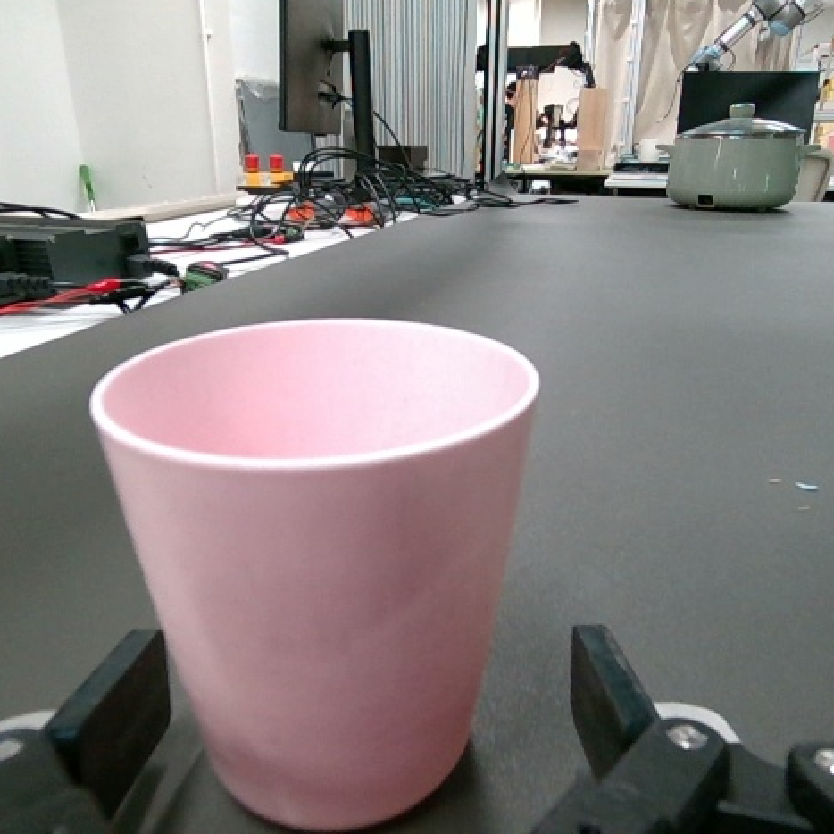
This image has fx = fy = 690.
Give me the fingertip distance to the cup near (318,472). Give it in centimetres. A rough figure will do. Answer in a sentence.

Measured from the fingertips, the cup near (318,472) is 9 cm away.

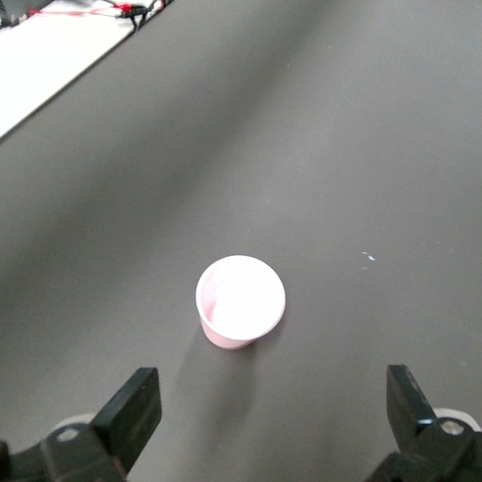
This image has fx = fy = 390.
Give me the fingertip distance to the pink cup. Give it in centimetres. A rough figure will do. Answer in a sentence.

Measured from the fingertips, the pink cup is 24 cm away.

